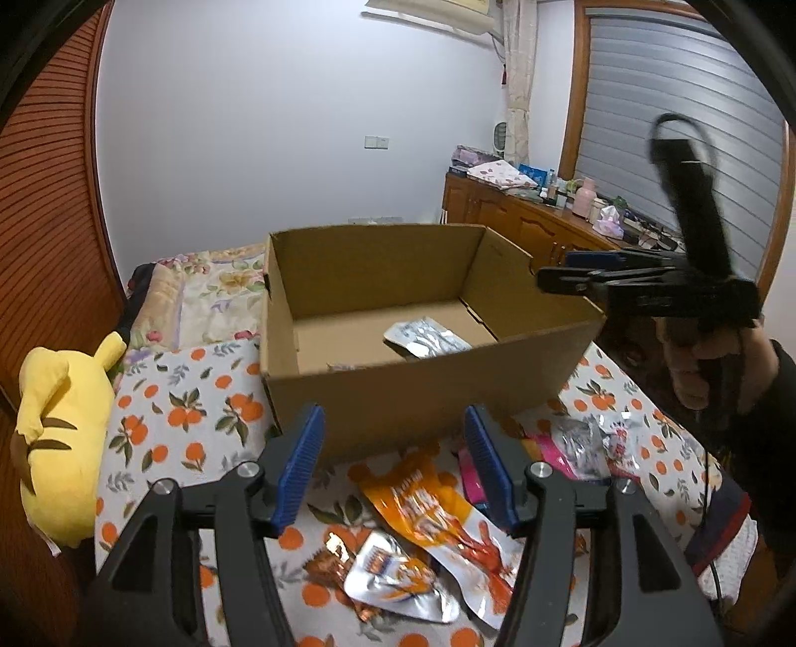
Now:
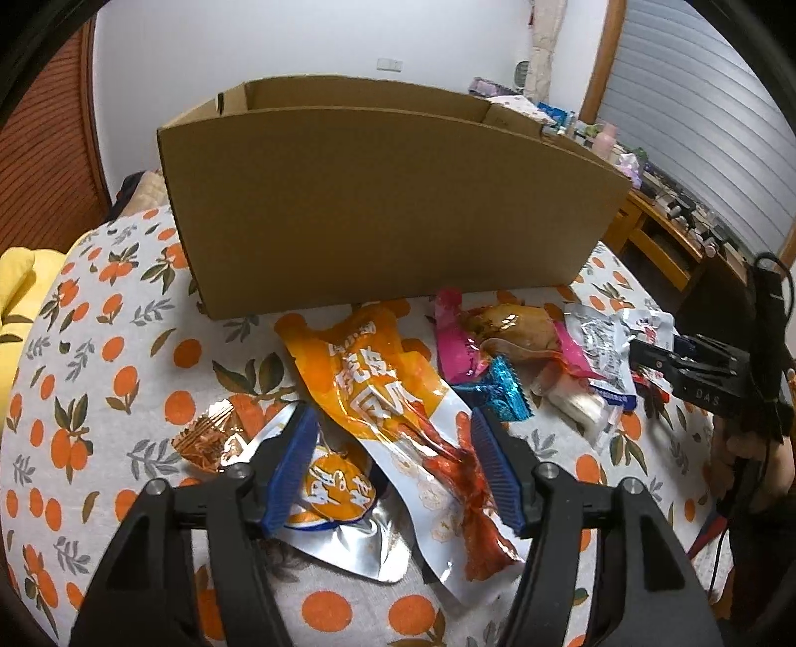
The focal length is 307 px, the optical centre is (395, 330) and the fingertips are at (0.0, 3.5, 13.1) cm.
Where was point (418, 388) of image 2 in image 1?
[454, 510]
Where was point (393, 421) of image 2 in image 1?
[442, 533]
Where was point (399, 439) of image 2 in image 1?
[446, 543]
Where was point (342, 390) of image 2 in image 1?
[407, 518]
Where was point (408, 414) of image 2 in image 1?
[450, 528]
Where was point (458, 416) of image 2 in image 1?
[480, 523]
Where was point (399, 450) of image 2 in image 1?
[447, 549]
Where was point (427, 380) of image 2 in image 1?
[459, 504]
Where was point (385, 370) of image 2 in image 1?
[432, 502]
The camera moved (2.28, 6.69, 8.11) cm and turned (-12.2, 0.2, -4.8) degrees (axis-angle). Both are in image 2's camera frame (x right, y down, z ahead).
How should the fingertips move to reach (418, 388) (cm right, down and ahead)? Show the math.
Match in image 1: (454, 510)
Lens distortion: too large to triangulate
Depth by eye: about 14.3 cm
Right of the camera = (x - centre x) * depth / focal length = (418 - 395) * 14.3 / 307 = 1.1 cm
Down from the camera = (y - centre y) * depth / focal length = (388 - 330) * 14.3 / 307 = 2.7 cm
From the fingertips = (right, down, depth) - fingertips = (1.1, 2.7, 14.3) - (0.0, 3.5, 13.1) = (1.1, -0.8, 1.2) cm
Would closing now pinch that exact spot? maybe
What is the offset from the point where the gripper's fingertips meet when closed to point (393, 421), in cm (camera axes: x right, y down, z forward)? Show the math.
Match in image 1: (442, 533)
Lens distortion: too large to triangulate
Depth by eye: about 12.9 cm
Right of the camera: about -0.1 cm
Down from the camera: about 4.0 cm
From the fingertips = (right, down, depth) - fingertips = (-0.1, 4.0, 12.9) - (0.0, 3.5, 13.1) = (-0.1, 0.5, -0.2) cm
Would closing now pinch that exact spot? yes
